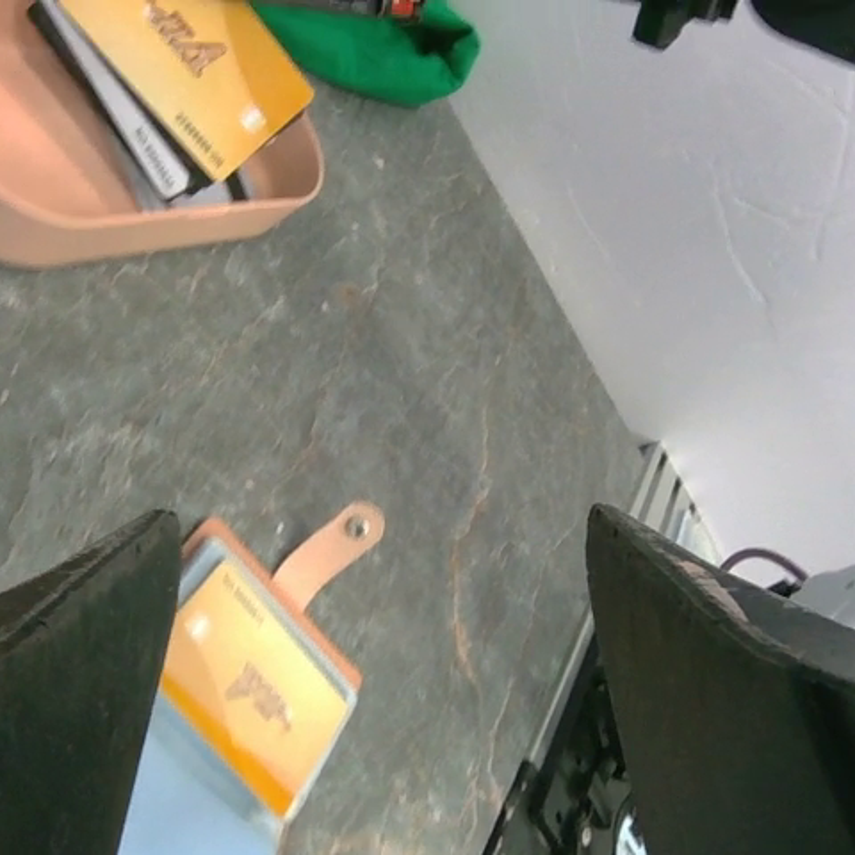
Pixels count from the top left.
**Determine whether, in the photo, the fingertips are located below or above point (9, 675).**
above

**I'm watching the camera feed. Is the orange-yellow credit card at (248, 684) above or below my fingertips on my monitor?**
below

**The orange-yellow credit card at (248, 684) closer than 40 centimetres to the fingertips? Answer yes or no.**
yes

